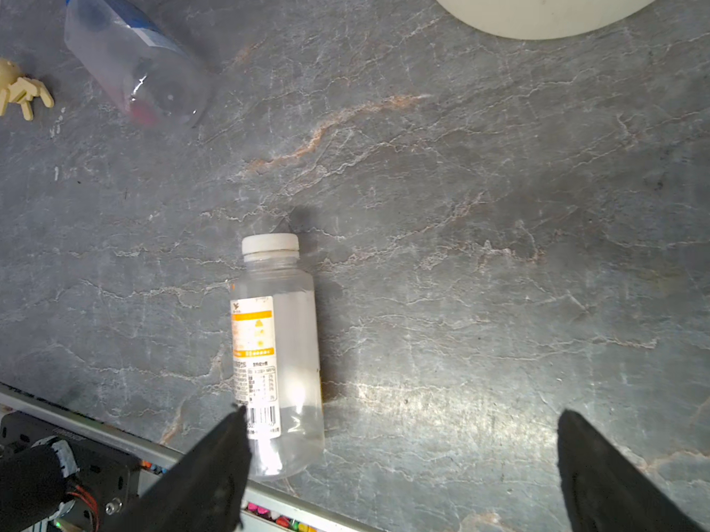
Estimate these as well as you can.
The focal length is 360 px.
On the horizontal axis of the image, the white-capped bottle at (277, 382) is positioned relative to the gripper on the left.
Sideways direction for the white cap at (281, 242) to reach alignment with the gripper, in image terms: right.
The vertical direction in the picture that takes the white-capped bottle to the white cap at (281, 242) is up.
